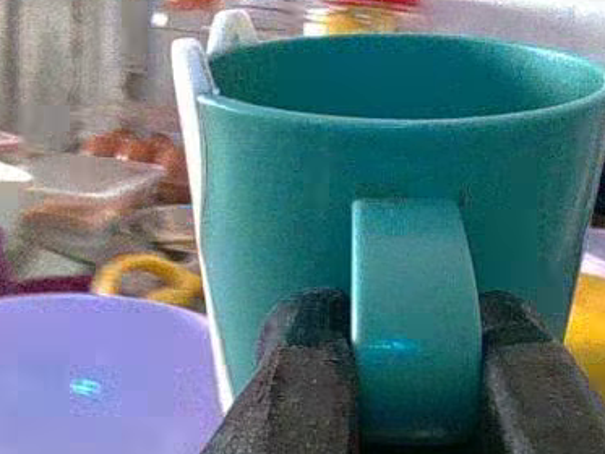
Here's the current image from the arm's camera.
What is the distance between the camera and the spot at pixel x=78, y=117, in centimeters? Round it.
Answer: 95 cm
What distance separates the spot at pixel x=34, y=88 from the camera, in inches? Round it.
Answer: 39 in
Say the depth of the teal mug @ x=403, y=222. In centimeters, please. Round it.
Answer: 9 cm
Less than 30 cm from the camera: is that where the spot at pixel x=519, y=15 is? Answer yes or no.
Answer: no
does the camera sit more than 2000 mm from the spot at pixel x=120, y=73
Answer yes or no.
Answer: no
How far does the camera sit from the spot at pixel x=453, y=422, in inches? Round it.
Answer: 3 in
